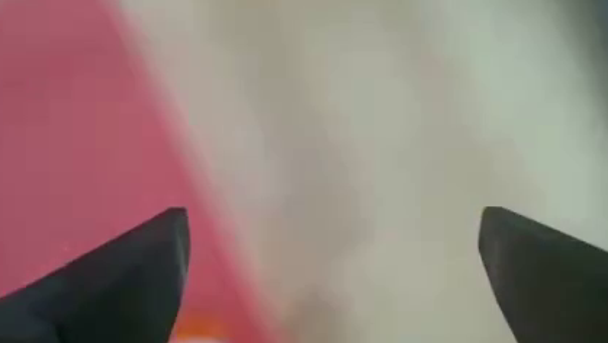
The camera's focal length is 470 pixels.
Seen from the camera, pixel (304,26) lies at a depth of 307 millimeters.
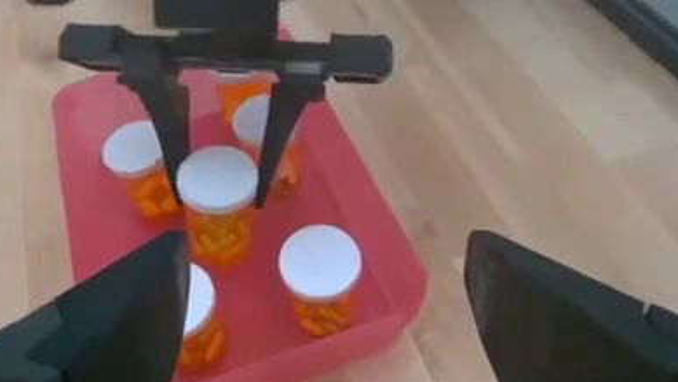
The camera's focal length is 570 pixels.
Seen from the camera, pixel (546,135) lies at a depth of 457 millimeters.
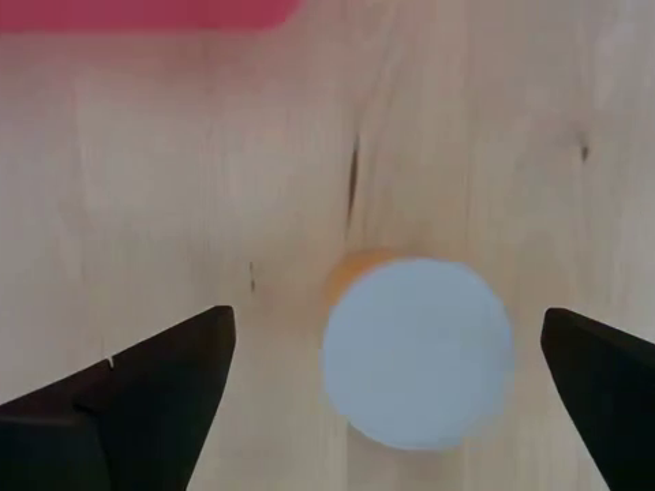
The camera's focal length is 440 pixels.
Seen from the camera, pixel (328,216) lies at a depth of 162 millimeters.
